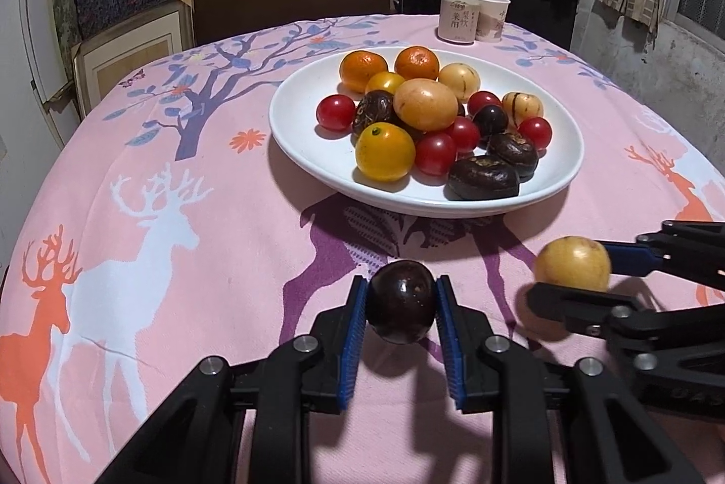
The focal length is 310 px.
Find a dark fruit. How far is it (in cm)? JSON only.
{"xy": [403, 301], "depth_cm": 10.6}
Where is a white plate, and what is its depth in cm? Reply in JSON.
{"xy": [321, 153], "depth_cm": 21.8}
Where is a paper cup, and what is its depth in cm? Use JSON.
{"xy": [493, 6], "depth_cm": 43.5}
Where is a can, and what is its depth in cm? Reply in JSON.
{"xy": [459, 4], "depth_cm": 41.4}
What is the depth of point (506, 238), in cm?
18.8
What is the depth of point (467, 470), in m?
0.10
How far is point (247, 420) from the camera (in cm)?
9.7
